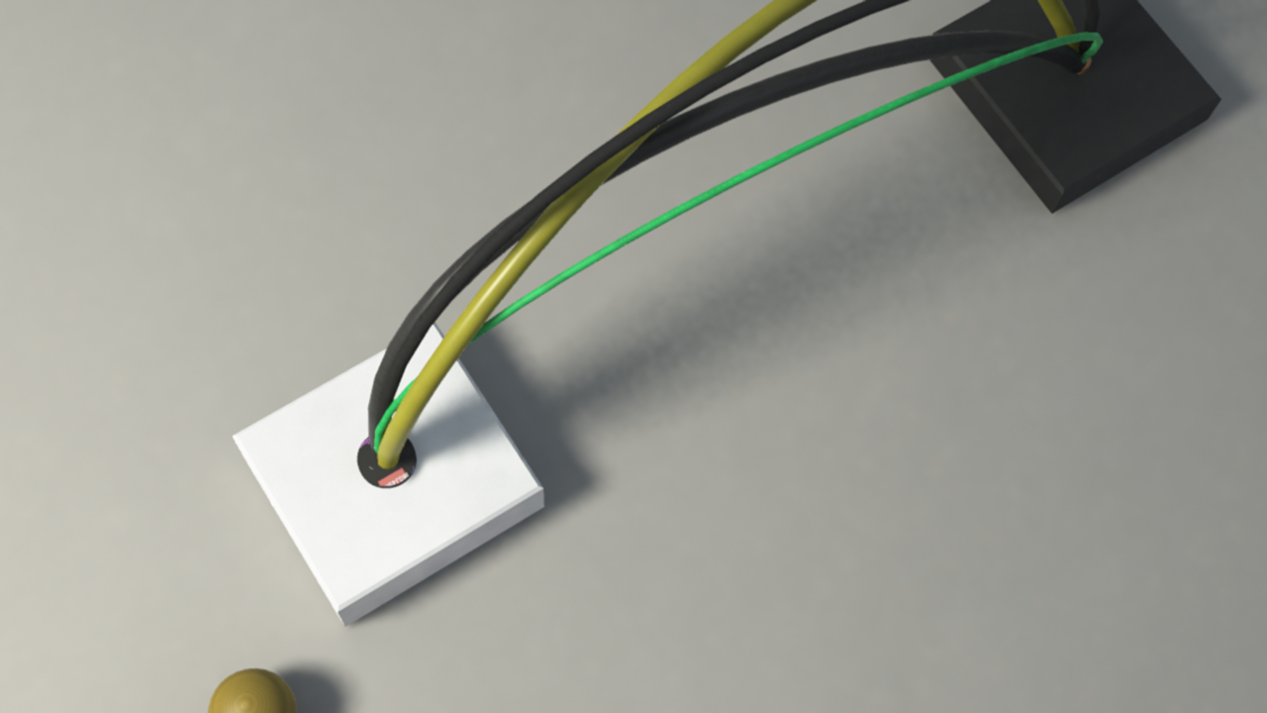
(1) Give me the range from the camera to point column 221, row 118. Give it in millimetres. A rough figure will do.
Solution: 1023 millimetres
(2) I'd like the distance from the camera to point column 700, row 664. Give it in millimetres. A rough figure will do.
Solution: 918 millimetres
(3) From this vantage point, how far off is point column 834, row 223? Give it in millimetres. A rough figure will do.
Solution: 1012 millimetres
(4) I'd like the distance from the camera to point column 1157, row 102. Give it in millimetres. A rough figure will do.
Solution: 1016 millimetres
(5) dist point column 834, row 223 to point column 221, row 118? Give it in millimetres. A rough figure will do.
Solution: 354 millimetres
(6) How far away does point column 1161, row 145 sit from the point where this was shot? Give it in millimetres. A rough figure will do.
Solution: 1030 millimetres
